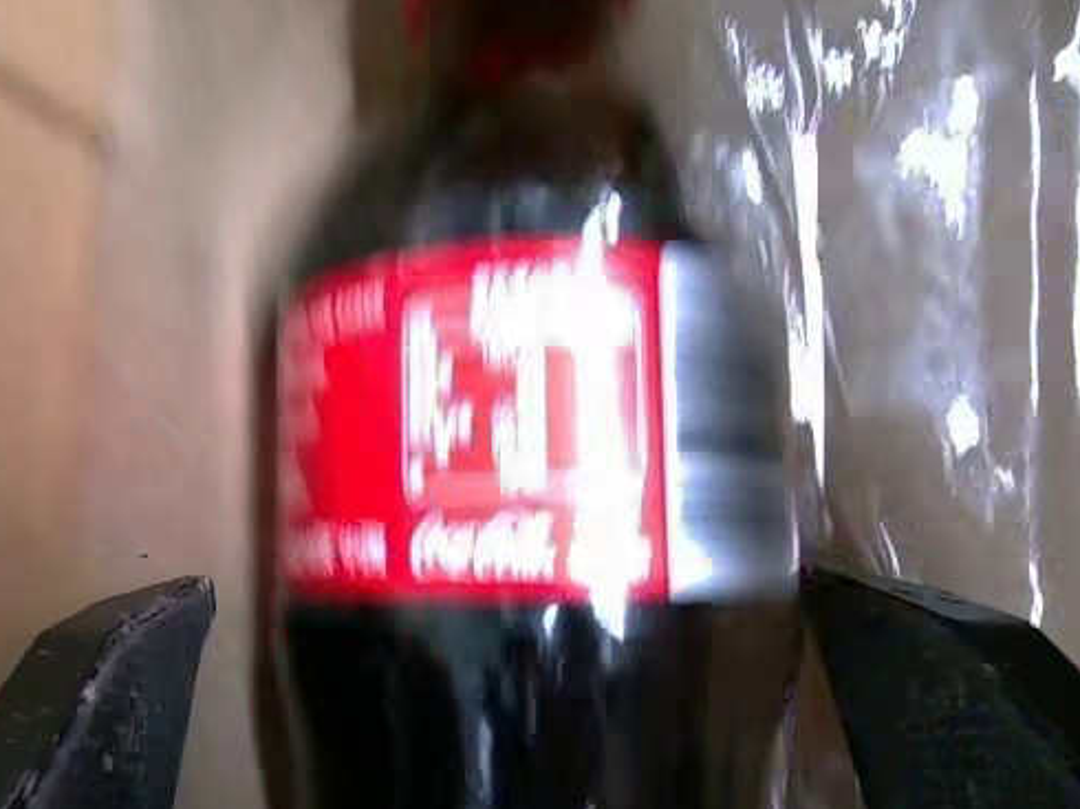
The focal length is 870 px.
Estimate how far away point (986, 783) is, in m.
0.071
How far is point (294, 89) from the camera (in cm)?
12.5
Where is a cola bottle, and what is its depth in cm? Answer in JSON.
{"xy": [534, 538], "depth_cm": 7.5}
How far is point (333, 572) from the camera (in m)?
0.082
